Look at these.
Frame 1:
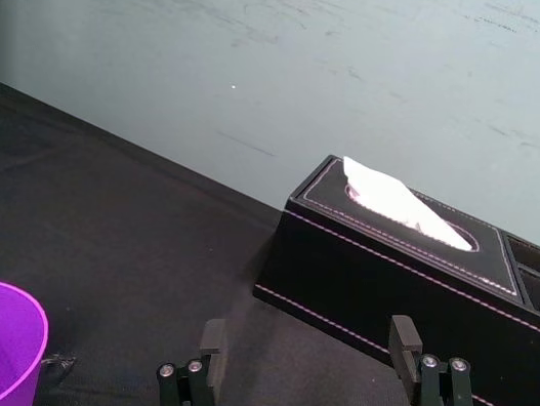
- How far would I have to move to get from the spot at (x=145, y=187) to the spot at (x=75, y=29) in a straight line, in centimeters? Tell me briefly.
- About 54.2 cm apart.
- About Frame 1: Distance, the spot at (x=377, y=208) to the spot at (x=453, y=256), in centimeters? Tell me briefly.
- Just about 6.5 cm.
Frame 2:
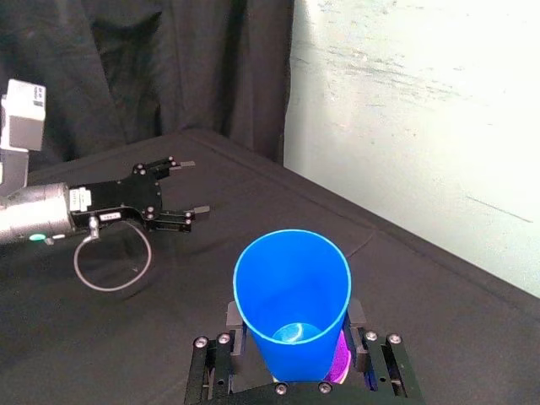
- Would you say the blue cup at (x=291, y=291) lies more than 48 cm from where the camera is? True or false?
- false
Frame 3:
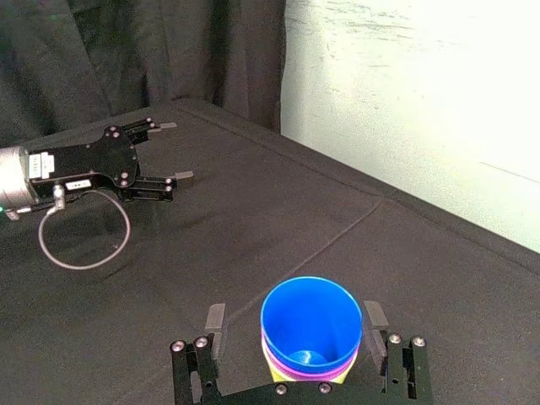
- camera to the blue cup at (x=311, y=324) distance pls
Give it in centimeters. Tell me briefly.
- Looks like 26.5 cm.
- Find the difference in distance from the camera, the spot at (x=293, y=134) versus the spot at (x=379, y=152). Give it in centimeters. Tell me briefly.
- 22.6 cm farther.
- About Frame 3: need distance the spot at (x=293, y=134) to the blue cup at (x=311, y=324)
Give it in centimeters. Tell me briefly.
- They're about 84.1 cm apart.
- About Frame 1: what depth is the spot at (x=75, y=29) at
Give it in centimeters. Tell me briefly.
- About 78.6 cm.
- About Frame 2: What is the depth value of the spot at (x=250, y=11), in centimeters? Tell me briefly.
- Estimated at 76.5 cm.
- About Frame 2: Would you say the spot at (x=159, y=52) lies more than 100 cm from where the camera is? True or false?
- false
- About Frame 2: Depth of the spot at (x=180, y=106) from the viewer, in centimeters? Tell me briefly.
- Close to 84.8 cm.
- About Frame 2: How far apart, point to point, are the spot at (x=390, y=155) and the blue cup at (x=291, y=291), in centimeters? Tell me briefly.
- My estimate is 68.8 cm.
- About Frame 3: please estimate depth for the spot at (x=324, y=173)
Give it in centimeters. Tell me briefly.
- About 53.3 cm from the camera.
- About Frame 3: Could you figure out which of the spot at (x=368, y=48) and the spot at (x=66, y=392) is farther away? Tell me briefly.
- The spot at (x=368, y=48).
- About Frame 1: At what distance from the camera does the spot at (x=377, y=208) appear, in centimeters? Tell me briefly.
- Somewhere near 30.9 cm.
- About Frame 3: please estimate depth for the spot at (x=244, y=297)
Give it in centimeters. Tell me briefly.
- About 34.8 cm from the camera.
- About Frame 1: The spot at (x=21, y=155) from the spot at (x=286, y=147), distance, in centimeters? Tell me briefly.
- They're about 41.3 cm apart.
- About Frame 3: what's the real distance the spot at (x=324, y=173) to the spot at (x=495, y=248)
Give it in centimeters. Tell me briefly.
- Around 25.2 cm.
